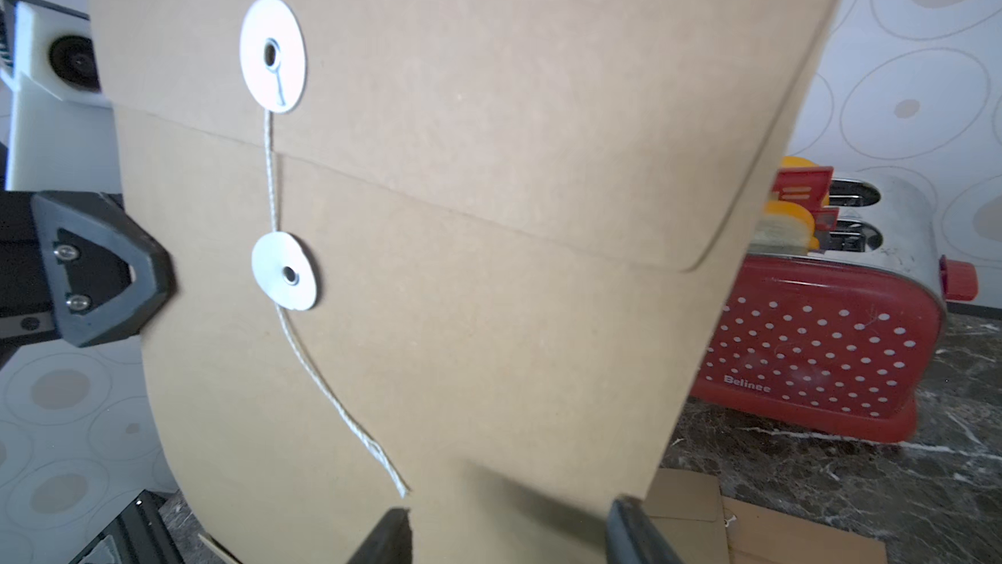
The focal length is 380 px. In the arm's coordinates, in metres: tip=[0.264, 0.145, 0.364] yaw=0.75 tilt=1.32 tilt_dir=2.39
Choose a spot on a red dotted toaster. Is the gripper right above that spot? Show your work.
Red dotted toaster: pixel (812, 344)
Spot straight below the gripper: (524, 541)
Gap right in the picture ≈ 0.213 m
Gap up in the picture ≈ 0.198 m
Picture right, in the arm's axes = (cos(yaw), sin(yaw)) = (cos(0.75), sin(0.75)) = (0.732, 0.682)
Picture up, in the arm's axes = (-sin(yaw), cos(yaw)) = (-0.682, 0.732)
Move = gap right × picture right + gap up × picture up = 0.213 × (0.732, 0.682) + 0.198 × (-0.682, 0.732) = (0.021, 0.290) m
New position = tip + move = (0.264, 0.145) + (0.021, 0.290) = (0.285, 0.435) m
Length of the move = √(0.021² + 0.290²) = 0.291 m
Lined up (within 0.02 m)? 0.291 ≥ 0.02, so no
